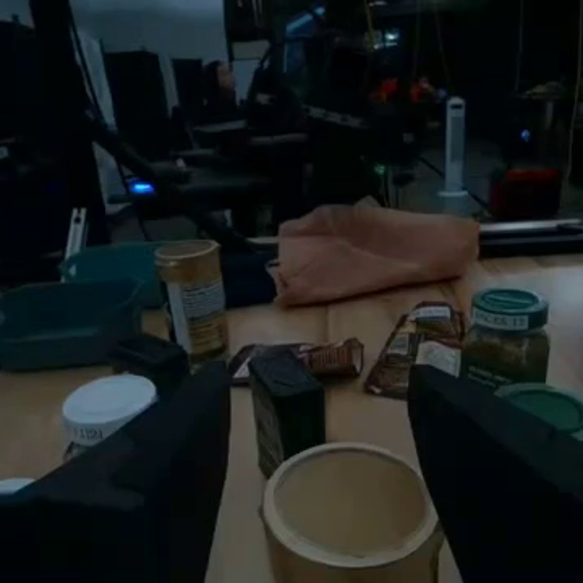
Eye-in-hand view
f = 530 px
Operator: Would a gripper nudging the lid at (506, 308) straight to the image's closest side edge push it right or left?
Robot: right
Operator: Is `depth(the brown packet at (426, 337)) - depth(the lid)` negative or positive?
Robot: positive
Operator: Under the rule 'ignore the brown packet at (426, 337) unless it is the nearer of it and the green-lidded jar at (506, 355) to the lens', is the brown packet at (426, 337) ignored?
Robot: yes
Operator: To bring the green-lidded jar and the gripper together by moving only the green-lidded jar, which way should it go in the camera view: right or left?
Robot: left
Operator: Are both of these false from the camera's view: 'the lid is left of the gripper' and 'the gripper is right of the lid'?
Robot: yes
